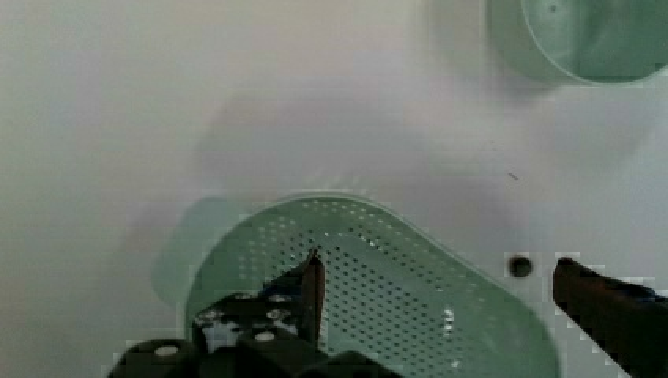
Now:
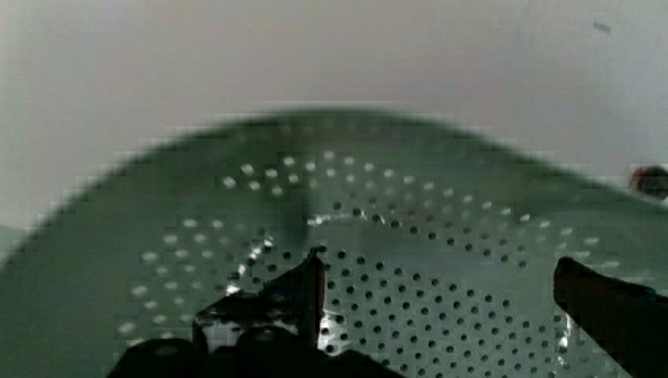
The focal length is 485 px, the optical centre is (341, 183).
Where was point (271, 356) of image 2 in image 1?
on the gripper
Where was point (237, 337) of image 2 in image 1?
on the gripper
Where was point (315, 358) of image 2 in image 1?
on the gripper
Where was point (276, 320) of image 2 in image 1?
on the gripper
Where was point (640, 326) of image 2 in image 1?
on the gripper
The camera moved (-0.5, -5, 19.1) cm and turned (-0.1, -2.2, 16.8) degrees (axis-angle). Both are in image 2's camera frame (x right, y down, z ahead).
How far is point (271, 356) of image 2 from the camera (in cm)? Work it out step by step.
Match in image 1: it moves with the camera, so can't triangulate
Depth by eye ≈ 9.6 cm
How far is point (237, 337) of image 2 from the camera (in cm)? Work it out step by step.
Match in image 1: it moves with the camera, so can't triangulate
Depth by eye ≈ 10.9 cm
